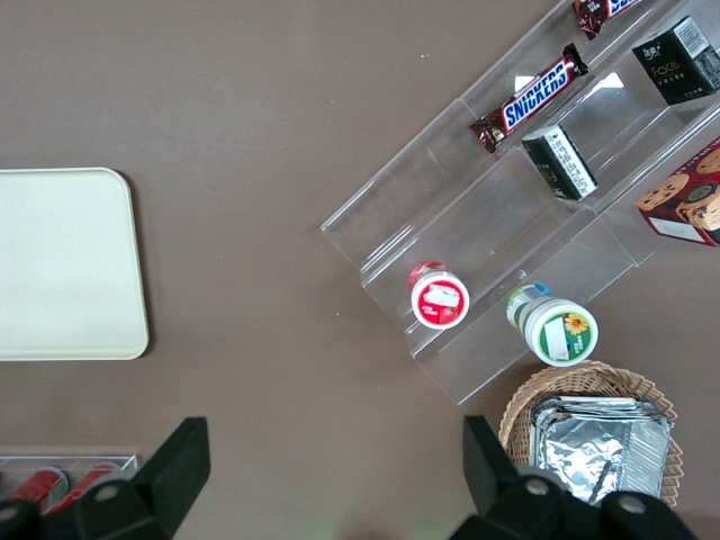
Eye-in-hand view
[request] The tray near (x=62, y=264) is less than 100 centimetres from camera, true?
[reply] yep
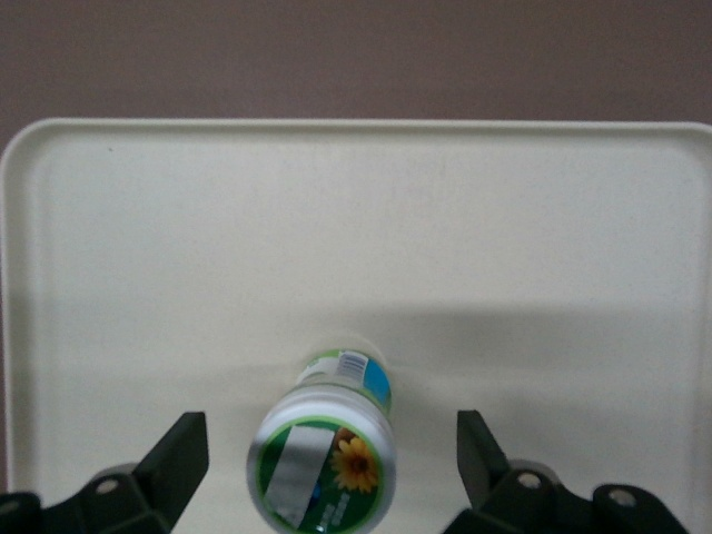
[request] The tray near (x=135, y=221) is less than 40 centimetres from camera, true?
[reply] yep
